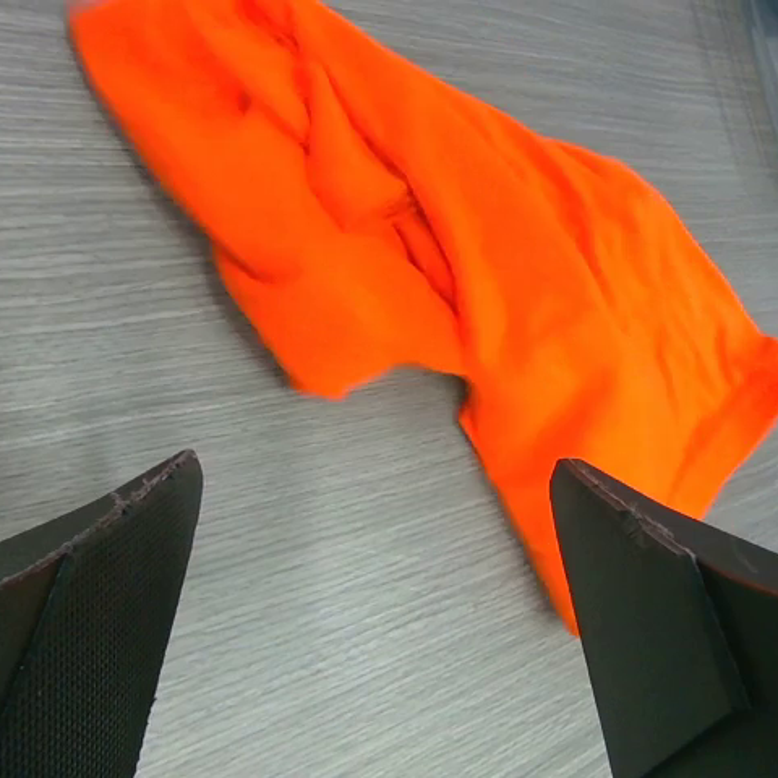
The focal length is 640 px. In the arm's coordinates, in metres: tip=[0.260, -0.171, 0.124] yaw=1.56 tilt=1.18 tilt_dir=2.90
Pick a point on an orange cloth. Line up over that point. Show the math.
Orange cloth: pixel (391, 222)
Where the gripper would land: (244, 502)
Gap right in the picture ≈ 0.046 m
Gap up in the picture ≈ 0.115 m
Picture right, in the arm's axes = (cos(yaw), sin(yaw)) = (cos(1.56), sin(1.56)) = (0.011, 1.000)
Picture up, in the arm's axes = (-sin(yaw), cos(yaw)) = (-1.000, 0.011)
Move = gap right * picture right + gap up * picture up = 0.046 * (0.011, 1.000) + 0.115 * (-1.000, 0.011) = (-0.114, 0.047) m
New position = tip + move = (0.260, -0.171) + (-0.114, 0.047) = (0.146, -0.124) m
Length of the move = sqrt((-0.114)^2 + 0.047^2) = 0.123 m
Lined up to begin with (within 0.02 m)? 0.123 >= 0.02, so no
